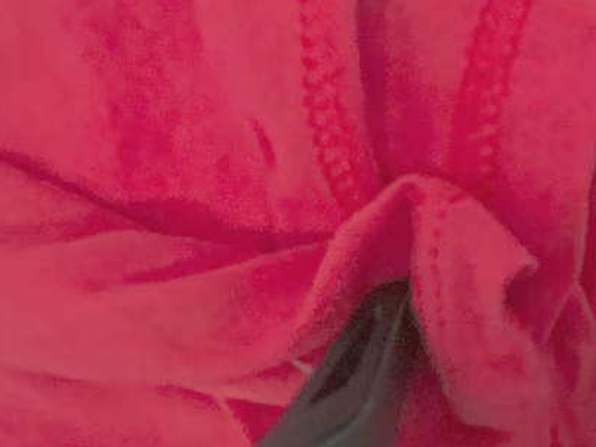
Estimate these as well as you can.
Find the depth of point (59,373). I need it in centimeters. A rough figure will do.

approx. 12 cm

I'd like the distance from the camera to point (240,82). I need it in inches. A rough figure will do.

approx. 4 in

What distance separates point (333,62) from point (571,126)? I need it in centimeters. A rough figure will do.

approx. 3 cm

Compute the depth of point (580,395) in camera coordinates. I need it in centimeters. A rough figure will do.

approx. 9 cm

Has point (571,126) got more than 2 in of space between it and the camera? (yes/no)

yes

